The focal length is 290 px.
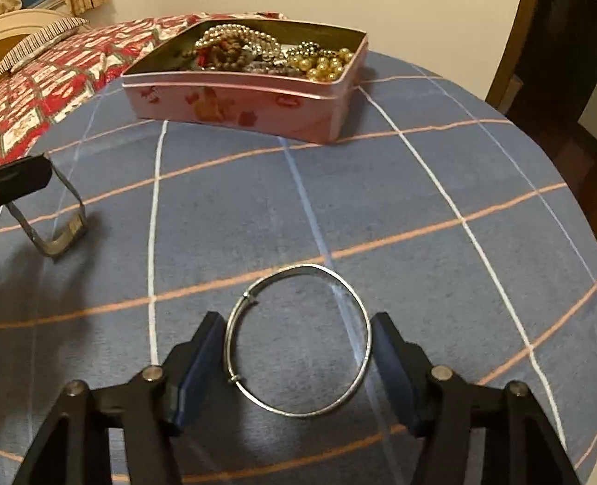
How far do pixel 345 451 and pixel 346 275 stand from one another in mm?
83

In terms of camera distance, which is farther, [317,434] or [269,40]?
[269,40]

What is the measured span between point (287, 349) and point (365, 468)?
0.210 ft

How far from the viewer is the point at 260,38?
0.248m

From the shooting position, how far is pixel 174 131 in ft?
0.668

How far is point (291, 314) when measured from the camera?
0.126 m

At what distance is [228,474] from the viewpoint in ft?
0.278

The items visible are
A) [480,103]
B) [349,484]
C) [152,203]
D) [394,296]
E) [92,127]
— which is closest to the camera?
[349,484]

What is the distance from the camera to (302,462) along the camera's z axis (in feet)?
0.292

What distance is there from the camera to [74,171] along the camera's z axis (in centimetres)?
18.2

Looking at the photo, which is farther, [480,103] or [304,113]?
[480,103]

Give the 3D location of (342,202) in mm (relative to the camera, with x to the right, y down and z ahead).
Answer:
(26, -23, 163)

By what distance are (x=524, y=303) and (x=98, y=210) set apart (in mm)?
278

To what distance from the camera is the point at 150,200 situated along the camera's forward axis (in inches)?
6.44

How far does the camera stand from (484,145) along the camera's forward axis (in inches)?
7.66

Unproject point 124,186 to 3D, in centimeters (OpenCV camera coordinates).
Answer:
(-12.2, -4.0, 17.1)

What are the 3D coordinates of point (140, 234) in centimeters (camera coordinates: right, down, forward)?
(-9.4, -0.5, 15.0)

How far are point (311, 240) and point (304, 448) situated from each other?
10.1cm

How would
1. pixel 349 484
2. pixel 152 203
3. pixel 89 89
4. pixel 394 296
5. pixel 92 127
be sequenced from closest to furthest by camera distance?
1. pixel 349 484
2. pixel 394 296
3. pixel 152 203
4. pixel 92 127
5. pixel 89 89

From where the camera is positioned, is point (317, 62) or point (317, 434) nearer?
point (317, 434)

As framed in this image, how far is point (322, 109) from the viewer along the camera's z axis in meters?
0.168

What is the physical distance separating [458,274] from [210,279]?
13.1 cm

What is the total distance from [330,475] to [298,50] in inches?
12.25
